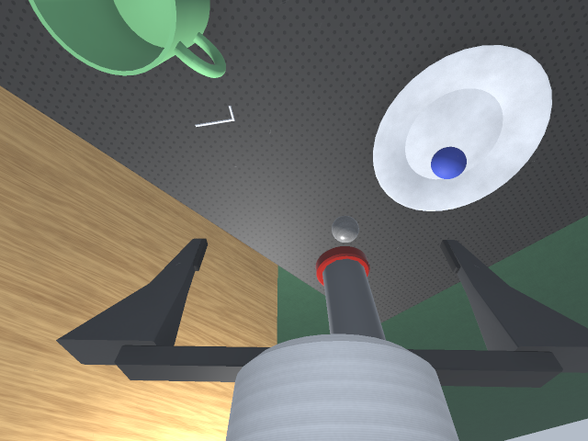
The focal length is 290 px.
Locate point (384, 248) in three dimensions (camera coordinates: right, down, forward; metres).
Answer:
(0.150, 0.046, 0.487)

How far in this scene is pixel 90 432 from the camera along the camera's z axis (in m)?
0.448

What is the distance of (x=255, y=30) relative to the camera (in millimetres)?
296

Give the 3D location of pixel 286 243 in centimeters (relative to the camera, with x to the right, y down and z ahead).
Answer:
(-1.3, 3.8, 47.4)

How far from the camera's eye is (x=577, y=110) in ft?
1.171

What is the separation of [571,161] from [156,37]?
0.533 m

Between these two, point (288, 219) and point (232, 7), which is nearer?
point (232, 7)

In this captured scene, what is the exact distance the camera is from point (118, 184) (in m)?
0.774

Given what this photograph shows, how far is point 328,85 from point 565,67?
264mm

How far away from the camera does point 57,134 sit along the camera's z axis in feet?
2.383

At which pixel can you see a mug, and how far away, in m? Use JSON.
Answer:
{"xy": [131, 33], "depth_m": 0.283}

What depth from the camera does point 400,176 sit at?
393 millimetres

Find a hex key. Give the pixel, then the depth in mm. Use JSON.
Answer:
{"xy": [219, 121], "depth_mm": 348}

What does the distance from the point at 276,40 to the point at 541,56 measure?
0.288 metres

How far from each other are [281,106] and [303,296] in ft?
4.461

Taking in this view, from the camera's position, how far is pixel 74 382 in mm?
470

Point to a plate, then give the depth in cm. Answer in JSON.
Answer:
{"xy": [467, 116], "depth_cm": 35.2}

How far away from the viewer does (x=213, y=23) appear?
0.291 meters

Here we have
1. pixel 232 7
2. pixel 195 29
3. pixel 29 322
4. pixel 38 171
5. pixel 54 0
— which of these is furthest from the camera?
pixel 38 171

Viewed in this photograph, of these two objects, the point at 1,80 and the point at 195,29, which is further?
the point at 1,80

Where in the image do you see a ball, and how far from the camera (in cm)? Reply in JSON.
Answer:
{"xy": [344, 229], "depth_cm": 41.3}
